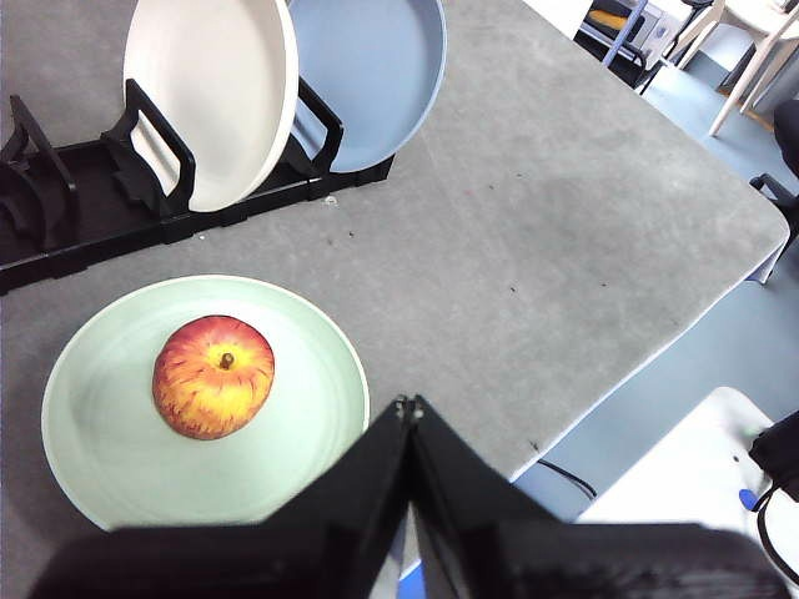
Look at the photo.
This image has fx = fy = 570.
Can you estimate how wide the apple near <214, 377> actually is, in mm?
68mm
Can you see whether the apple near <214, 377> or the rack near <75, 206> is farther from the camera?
the rack
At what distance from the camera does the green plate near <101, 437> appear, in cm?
35cm
